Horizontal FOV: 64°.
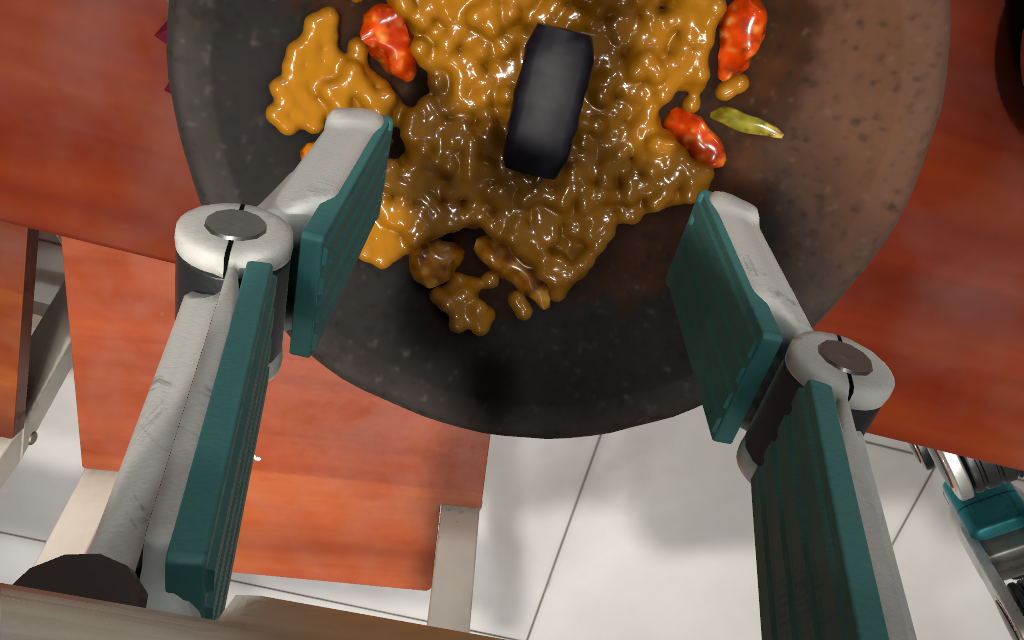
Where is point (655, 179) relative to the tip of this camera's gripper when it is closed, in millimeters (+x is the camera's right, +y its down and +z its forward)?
(41, -28, 93)

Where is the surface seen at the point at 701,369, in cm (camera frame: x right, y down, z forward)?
(3.6, 0.9, 15.8)

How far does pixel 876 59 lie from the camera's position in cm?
23.7

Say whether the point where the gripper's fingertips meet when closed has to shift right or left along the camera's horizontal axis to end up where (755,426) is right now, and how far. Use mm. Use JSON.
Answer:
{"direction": "right", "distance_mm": 36}

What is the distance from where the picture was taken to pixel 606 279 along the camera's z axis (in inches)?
11.04

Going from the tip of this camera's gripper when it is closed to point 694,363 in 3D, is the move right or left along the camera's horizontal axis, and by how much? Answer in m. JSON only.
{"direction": "right", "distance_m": 0.031}

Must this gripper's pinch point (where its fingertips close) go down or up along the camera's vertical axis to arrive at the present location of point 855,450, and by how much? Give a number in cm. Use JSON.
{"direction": "down", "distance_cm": 3.5}

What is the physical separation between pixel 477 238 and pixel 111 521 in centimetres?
20.0

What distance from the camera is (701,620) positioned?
1.353m

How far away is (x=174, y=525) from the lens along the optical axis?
0.078 m

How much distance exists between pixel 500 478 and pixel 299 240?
3.736 feet

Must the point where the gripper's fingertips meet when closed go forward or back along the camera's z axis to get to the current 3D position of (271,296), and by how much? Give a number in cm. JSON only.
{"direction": "back", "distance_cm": 5.6}

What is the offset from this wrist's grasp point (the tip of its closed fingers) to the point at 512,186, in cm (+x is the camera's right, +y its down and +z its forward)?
(-0.5, -2.6, 9.5)

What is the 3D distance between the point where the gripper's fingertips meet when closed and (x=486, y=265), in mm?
109

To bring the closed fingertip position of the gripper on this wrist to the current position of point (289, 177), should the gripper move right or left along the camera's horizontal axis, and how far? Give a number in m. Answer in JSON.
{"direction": "left", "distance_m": 0.044}

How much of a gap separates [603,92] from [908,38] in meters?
0.086

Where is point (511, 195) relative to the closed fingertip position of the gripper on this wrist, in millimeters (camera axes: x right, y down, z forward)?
(-5, -23, 96)

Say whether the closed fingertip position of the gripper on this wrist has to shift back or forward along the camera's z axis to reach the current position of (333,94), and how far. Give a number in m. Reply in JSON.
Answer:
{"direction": "forward", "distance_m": 0.075}

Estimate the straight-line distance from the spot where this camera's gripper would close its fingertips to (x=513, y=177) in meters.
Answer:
0.099

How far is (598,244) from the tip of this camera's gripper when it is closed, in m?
0.102
